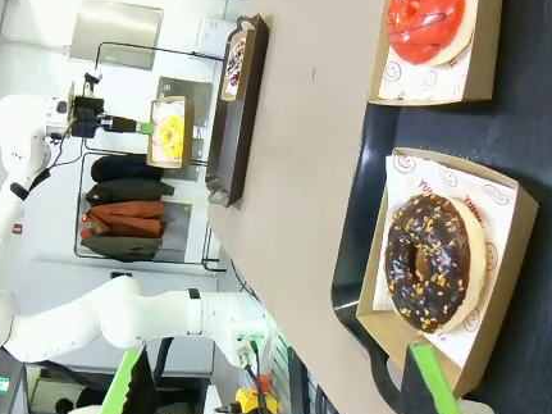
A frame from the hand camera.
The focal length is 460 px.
need distance the surface at (80, 282) to the surface at (487, 390)
=> 442.3 centimeters.
Distance of the surface at (136, 227) from camera < 770 centimeters?
=> Yes.
Hey, which is nearer the camera, the surface at (487, 390) or the surface at (163, 308)?
=> The surface at (487, 390).
What's the straight distance from the surface at (136, 227) over to the surface at (33, 271)?
=> 113.0 centimeters.
Compute the norm of the vector from the surface at (475, 367) to the surface at (528, 390).
=> 3.9 centimeters.
